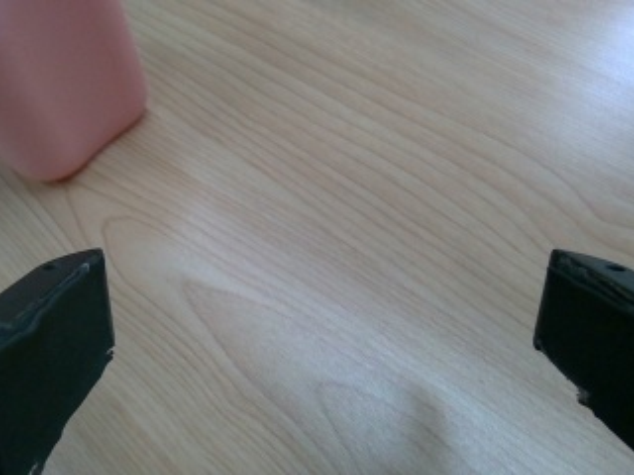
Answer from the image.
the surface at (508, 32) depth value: 0.235 m
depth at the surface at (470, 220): 0.170 m
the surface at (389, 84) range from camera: 0.209 m
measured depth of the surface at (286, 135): 0.188 m
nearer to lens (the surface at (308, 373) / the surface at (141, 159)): The surface at (308, 373)
